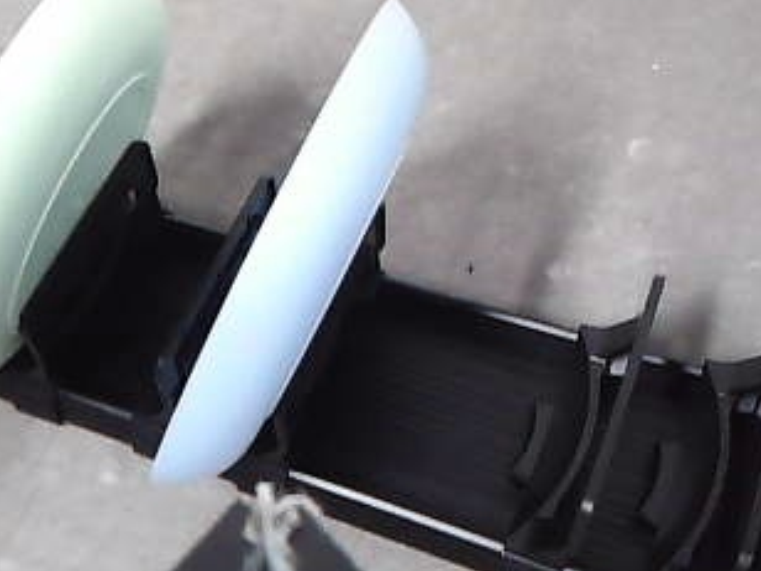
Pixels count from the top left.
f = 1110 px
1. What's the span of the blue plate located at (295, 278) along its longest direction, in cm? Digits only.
15.8
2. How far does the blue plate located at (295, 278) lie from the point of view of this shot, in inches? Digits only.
12.4
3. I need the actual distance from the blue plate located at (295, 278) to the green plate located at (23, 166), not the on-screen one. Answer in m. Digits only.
0.114
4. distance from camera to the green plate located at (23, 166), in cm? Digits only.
37.3
